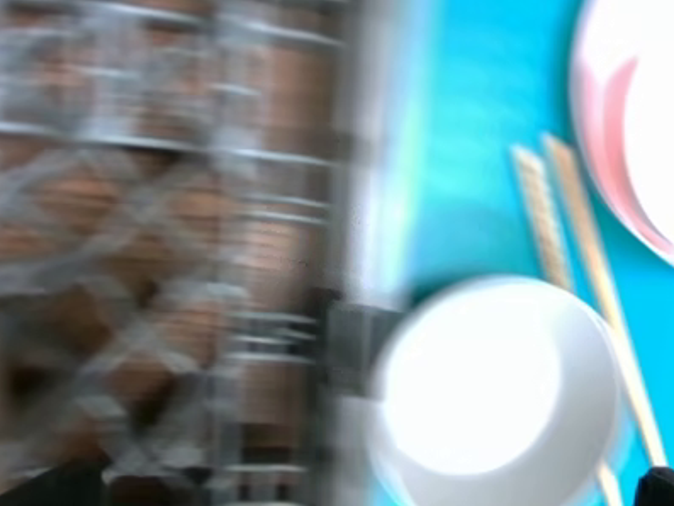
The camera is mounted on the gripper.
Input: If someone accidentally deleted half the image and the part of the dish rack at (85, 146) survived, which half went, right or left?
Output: right
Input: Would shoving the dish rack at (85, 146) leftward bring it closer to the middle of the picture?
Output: no
